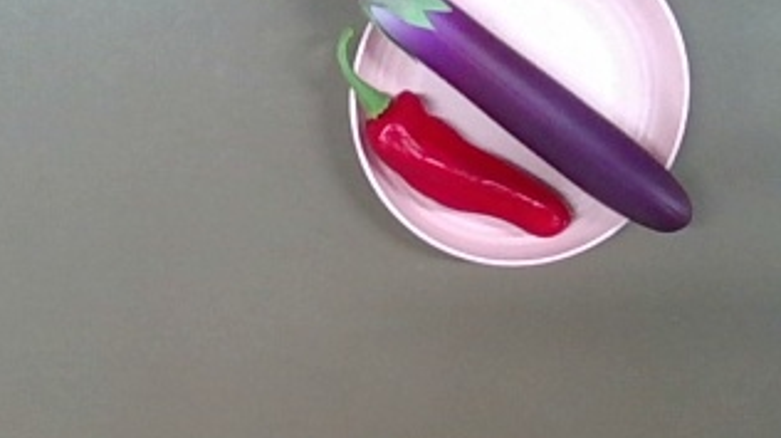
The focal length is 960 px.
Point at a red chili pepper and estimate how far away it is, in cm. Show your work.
Location: (470, 174)
Edges: (349, 83), (545, 237)
Apparent span = sqrt((545 - 349)^2 + (237 - 83)^2) = 249 px
True span ≈ 14.9 cm
Distance from the camera = focal length * true span / apparent span = 960 * 14.9 / 249 = 57.4 cm
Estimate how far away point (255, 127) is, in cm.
59.8
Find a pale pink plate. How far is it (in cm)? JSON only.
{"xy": [582, 13], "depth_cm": 57.0}
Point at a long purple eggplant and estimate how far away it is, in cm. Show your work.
Location: (532, 100)
Edges: (487, 115), (529, 60)
Apparent span = sqrt((529 - 487)^2 + (115 - 60)^2) = 69 px
True span ≈ 3.8 cm
Distance from the camera = focal length * true span / apparent span = 960 * 3.8 / 69 = 52.9 cm
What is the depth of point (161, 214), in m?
0.611
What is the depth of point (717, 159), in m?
0.593
